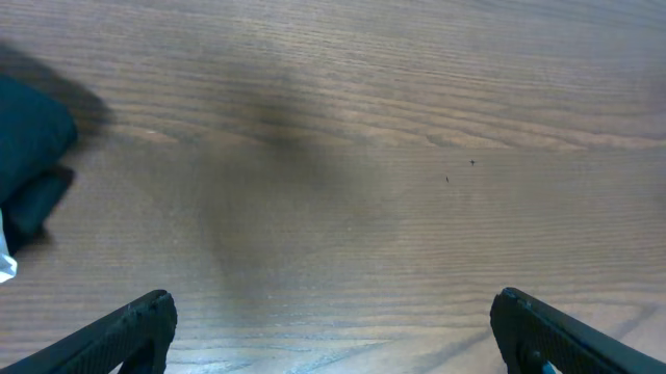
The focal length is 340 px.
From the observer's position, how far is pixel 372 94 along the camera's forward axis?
1.158 feet

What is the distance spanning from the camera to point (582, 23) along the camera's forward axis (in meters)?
0.462

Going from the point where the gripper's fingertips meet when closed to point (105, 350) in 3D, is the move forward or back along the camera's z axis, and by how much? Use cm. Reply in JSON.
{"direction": "back", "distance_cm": 2.8}

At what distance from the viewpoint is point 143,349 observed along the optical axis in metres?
0.081

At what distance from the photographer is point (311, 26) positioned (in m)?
0.361

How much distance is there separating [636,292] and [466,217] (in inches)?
8.12

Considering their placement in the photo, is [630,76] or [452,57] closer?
[452,57]

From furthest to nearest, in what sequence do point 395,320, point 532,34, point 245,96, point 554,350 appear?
point 532,34 → point 245,96 → point 395,320 → point 554,350

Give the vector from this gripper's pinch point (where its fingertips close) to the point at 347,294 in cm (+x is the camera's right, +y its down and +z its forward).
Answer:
(1.1, 5.8, 19.3)

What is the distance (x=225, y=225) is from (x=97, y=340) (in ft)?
0.731

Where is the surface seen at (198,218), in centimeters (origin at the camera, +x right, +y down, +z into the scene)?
(-11.4, 2.6, 28.0)

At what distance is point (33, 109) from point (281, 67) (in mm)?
200

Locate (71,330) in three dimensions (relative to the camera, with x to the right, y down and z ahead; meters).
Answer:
(-0.189, 0.103, 0.239)

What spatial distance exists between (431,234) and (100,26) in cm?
36.4

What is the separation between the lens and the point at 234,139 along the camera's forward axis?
12.05 inches

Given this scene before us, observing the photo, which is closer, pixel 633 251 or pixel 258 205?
pixel 258 205

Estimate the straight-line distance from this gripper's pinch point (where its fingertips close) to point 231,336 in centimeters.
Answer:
20.1

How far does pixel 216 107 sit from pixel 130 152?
0.270 feet

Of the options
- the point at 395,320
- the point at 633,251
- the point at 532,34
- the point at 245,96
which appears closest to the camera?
the point at 395,320

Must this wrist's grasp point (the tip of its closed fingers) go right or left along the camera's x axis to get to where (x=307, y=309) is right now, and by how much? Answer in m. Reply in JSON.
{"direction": "left", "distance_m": 0.022}

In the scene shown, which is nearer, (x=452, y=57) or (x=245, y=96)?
(x=245, y=96)

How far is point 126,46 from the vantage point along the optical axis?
309 mm

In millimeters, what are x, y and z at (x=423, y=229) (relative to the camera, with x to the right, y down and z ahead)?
(83, 39, 321)

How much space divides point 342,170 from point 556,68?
0.323 metres

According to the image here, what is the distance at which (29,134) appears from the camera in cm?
20.6

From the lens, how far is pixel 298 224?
0.297 metres

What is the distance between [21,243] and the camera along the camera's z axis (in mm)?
244
